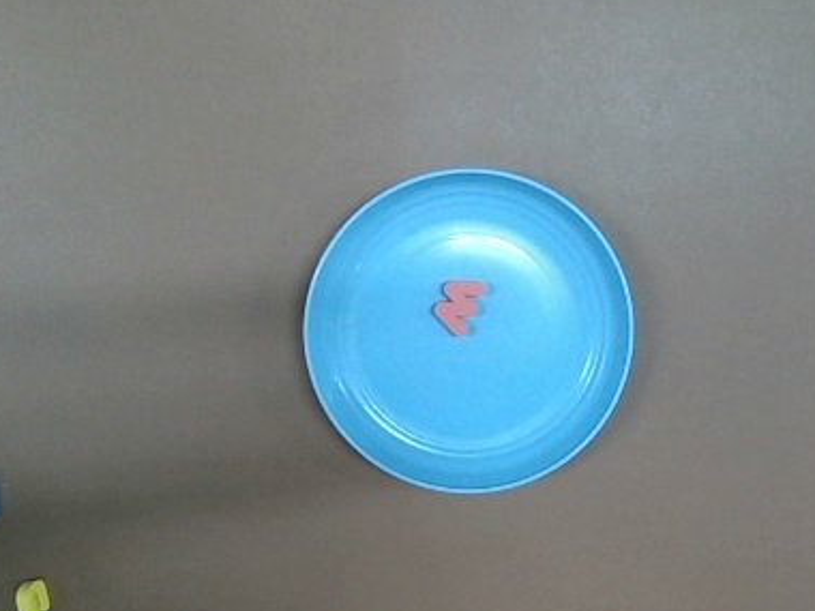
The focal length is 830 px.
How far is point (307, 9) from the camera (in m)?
0.47
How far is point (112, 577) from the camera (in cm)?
55.0
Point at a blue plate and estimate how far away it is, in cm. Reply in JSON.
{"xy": [543, 393], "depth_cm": 52.7}
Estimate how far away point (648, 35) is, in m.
0.48
